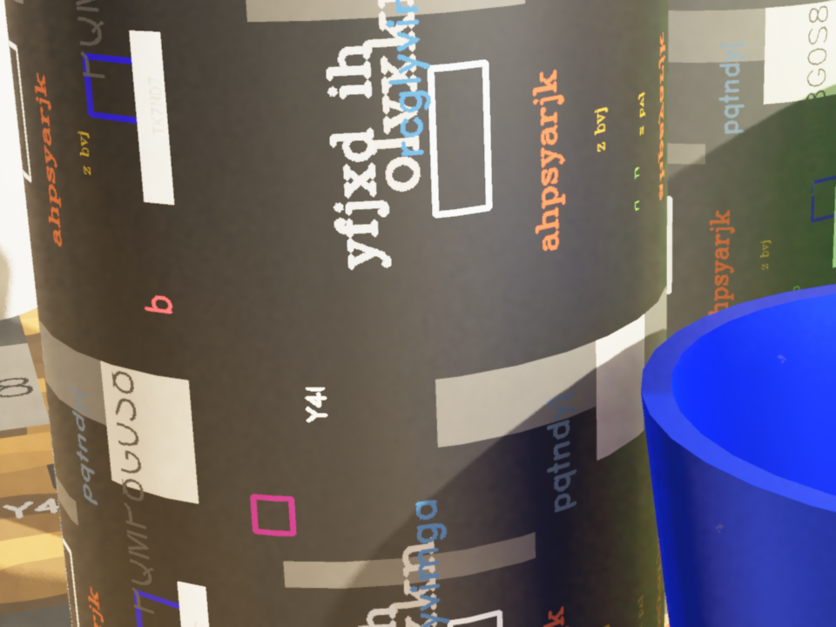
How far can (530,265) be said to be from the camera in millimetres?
188

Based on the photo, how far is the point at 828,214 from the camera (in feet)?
1.35

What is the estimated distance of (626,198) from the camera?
0.20 m

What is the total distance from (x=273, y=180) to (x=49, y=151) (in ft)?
0.10

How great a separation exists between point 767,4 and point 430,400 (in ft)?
0.74

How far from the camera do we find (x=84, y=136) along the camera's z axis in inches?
7.40

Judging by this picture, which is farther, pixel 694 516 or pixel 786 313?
pixel 786 313

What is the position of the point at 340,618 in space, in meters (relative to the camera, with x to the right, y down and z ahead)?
(-0.008, 0.033, 0.194)

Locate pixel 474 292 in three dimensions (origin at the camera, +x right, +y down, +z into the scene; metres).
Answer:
(0.006, -0.002, 0.186)

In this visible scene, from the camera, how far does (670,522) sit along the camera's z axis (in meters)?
0.17

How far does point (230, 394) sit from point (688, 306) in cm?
23.7

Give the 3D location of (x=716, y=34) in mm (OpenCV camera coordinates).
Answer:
(64, -60, 391)

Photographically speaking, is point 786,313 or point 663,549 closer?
point 663,549

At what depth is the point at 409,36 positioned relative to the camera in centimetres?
17.6

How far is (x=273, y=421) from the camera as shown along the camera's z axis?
18.8 cm

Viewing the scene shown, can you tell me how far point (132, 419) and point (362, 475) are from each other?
0.03 m

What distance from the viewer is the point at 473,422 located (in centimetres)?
19.0

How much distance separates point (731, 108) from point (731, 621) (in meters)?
0.24

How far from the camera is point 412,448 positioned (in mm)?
189

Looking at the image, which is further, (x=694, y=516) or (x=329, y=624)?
(x=329, y=624)
